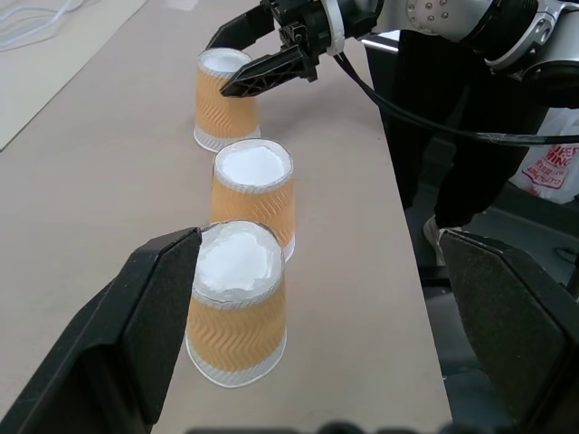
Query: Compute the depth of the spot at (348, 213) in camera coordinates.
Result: ~32.4cm
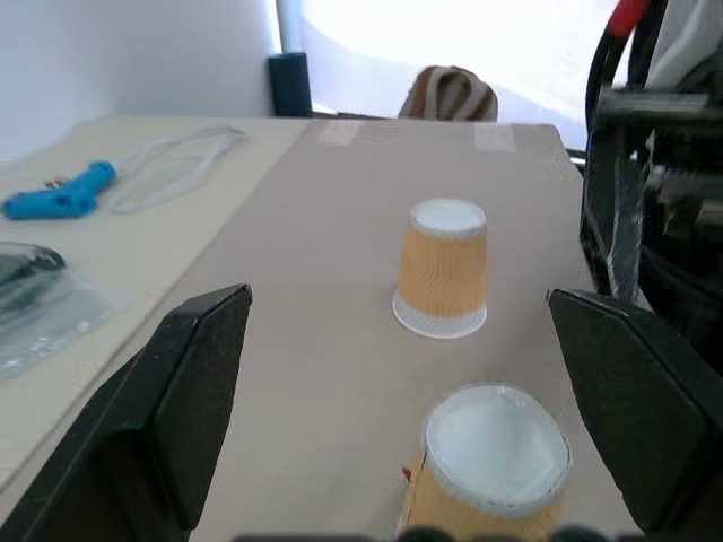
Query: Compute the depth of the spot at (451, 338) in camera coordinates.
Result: ~32.7cm
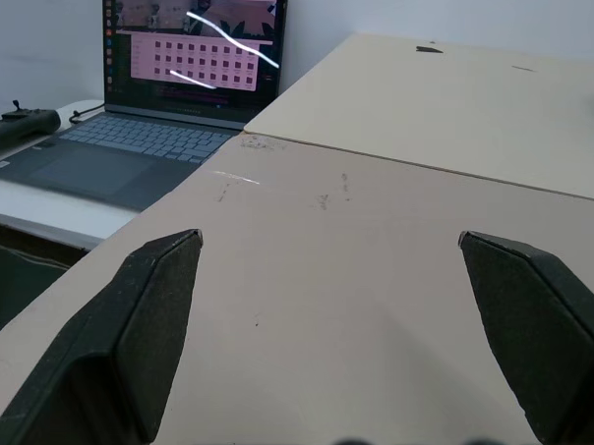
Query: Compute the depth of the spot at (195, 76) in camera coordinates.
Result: ~62.0cm
